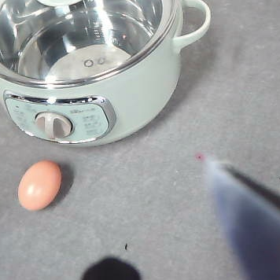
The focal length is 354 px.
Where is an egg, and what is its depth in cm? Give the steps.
Location: (39, 185)
Opposite edges: (26, 209), (53, 162)
Size in the image = √((53 - 26)² + (209 - 162)²) = 54 px
True size ≈ 5.8 cm
Distance from the camera = focal length · true size / size in the image = 354 · 5.8 / 54 = 38.0 cm
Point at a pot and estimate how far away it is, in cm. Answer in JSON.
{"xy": [86, 96], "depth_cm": 34.5}
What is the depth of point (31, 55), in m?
0.497
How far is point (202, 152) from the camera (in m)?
0.419
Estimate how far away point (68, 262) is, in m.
0.368
